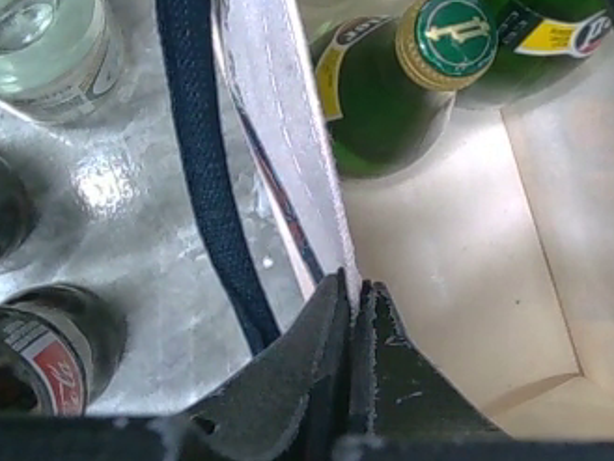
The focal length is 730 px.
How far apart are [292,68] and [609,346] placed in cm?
29.1

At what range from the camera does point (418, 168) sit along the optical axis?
15.33 inches

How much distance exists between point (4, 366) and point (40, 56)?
0.102 m

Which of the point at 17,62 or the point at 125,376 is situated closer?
the point at 17,62

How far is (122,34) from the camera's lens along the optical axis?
372 millimetres

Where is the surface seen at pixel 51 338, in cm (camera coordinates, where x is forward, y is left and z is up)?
(25.3, 8.4, -3.6)

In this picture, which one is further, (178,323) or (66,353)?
(178,323)

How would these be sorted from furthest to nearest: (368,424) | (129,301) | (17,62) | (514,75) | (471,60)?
(129,301) → (514,75) → (17,62) → (471,60) → (368,424)

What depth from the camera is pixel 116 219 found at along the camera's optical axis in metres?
0.372

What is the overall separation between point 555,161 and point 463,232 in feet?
0.214

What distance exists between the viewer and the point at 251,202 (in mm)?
376

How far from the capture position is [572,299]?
38.6 cm

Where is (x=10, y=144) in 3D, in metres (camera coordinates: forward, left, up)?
(0.365, 0.141, 0.041)

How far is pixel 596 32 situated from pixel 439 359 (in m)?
0.201

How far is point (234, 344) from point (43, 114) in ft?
0.470

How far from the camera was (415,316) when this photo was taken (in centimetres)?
39.0

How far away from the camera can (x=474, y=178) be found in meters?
0.394

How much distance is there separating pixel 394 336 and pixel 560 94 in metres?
0.260

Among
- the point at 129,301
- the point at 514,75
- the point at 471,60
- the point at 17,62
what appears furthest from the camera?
the point at 129,301

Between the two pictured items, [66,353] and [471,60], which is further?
[66,353]

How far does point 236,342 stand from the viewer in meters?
0.381

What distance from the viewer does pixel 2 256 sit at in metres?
0.344

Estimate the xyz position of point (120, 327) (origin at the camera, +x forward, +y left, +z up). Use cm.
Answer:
(37.4, 9.1, -4.8)
